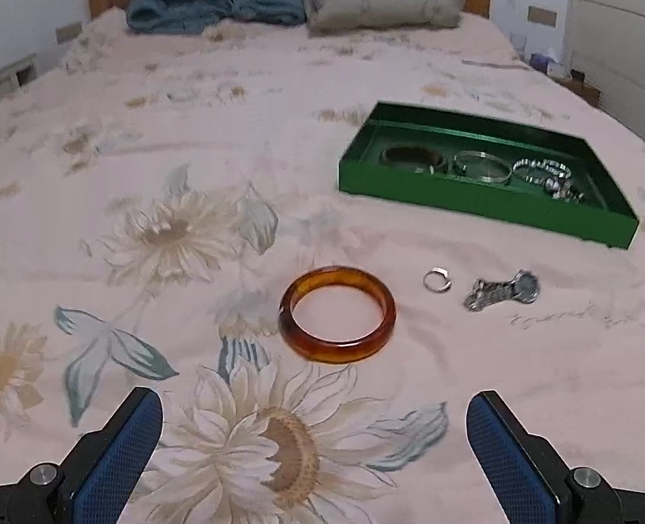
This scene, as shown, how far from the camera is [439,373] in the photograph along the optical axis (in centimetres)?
21.8

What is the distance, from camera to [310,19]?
1.153 metres

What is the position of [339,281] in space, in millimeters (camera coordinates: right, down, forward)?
(12, 13, 276)

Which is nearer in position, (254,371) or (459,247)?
(254,371)

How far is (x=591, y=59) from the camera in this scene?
136.0cm

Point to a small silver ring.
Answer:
(437,281)

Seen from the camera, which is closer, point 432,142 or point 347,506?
point 347,506

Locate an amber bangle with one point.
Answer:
(336,314)

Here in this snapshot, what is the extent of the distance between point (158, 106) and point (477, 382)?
0.660 meters

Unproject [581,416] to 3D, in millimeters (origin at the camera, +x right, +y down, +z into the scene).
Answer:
(154, 90, 187)

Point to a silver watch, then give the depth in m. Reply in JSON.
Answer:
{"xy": [503, 290], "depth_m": 0.268}

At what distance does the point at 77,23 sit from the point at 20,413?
2.119 m

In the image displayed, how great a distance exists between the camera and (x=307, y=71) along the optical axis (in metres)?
0.779

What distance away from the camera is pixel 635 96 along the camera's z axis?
3.685 ft

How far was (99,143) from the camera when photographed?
0.514m

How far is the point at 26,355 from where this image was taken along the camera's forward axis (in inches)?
8.44

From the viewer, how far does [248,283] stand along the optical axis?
274 millimetres

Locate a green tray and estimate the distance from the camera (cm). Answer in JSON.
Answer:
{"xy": [487, 211], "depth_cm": 33.7}

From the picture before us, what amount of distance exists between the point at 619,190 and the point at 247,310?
1.282 ft

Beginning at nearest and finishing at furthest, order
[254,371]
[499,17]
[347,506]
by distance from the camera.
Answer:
[347,506] < [254,371] < [499,17]

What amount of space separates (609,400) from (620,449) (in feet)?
0.116
